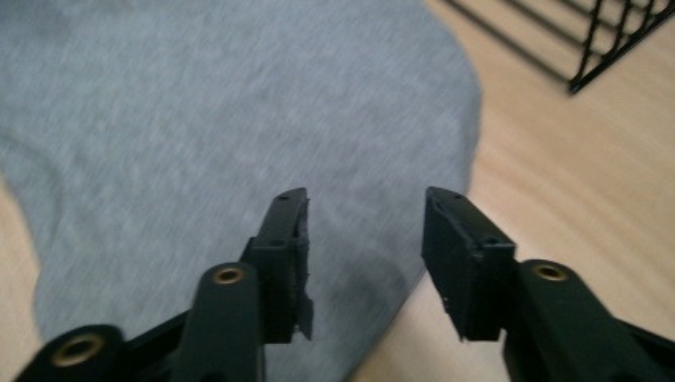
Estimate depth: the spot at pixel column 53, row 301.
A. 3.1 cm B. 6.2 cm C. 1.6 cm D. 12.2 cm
D
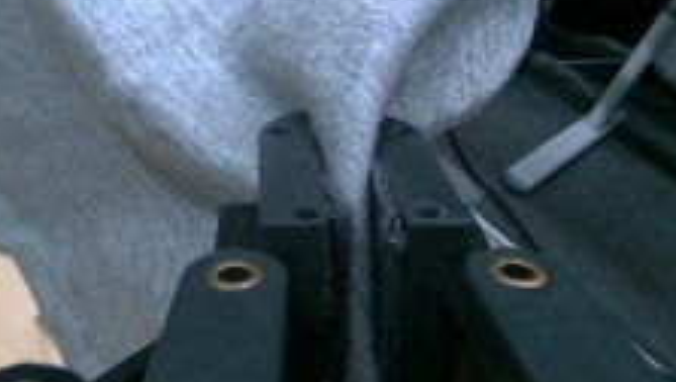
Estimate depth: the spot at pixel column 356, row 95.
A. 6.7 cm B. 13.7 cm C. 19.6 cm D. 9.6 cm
D
